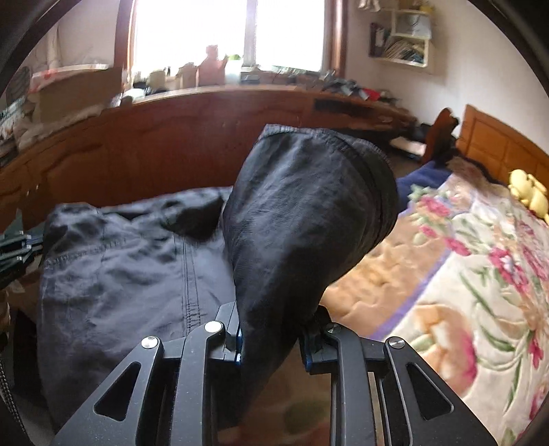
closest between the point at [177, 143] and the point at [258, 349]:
point at [258, 349]
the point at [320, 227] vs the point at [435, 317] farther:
point at [435, 317]
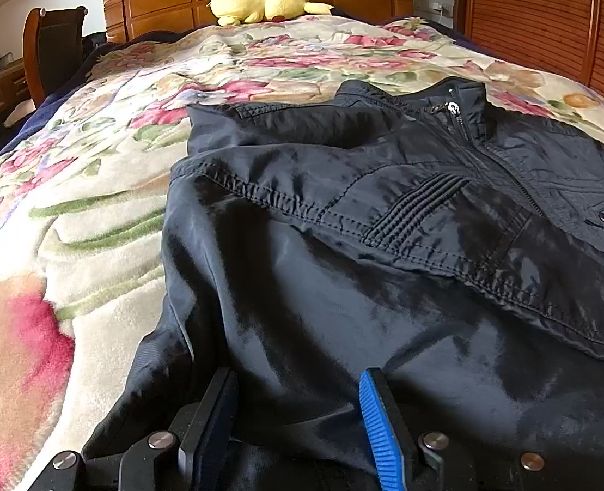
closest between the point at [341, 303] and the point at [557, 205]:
point at [341, 303]
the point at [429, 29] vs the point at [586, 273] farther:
point at [429, 29]
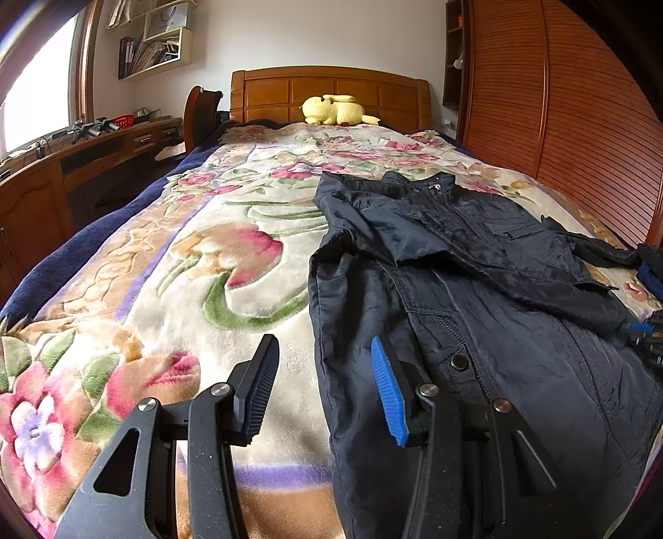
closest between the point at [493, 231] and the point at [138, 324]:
point at [138, 324]
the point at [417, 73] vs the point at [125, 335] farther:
point at [417, 73]
